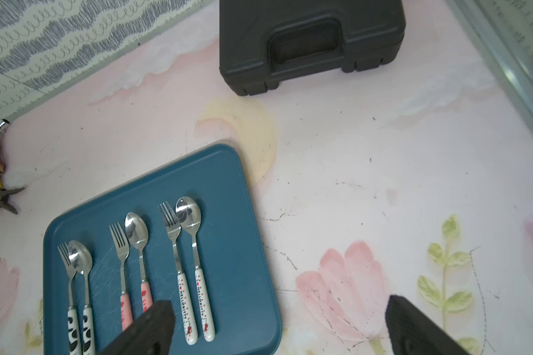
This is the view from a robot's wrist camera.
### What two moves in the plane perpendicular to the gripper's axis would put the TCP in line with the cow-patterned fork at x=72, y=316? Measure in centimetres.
30.9cm to the left, then 24.2cm down

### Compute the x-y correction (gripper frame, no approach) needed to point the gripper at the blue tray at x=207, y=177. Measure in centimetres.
10.8cm to the left, then 6.8cm down

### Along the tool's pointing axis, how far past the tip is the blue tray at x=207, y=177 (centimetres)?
25.5cm

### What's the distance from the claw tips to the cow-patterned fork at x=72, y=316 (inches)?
16.7in

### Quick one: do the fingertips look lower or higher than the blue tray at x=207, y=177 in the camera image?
lower

